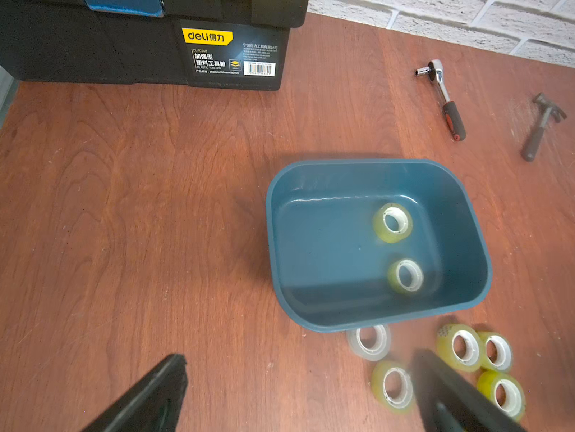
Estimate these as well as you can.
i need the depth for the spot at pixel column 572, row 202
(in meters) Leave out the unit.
0.395

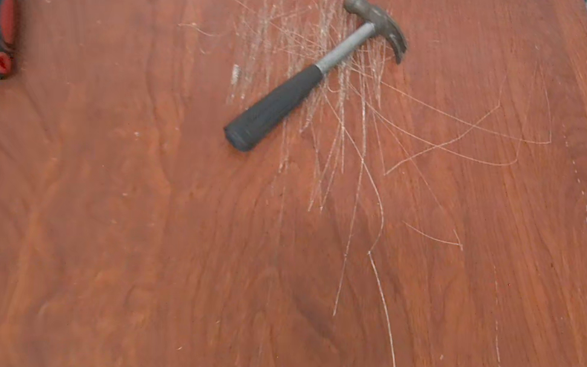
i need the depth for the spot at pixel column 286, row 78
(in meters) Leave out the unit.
0.299

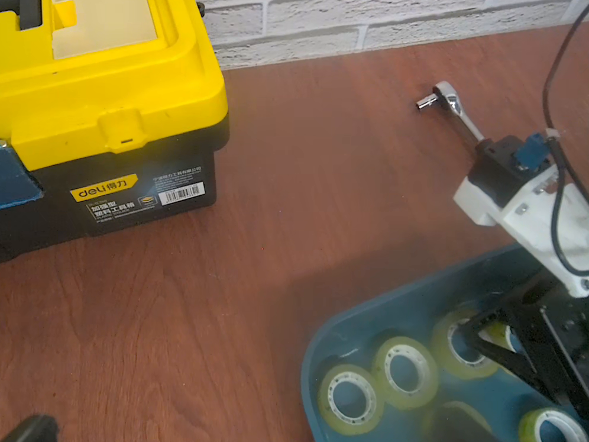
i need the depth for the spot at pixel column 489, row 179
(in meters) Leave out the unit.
0.270

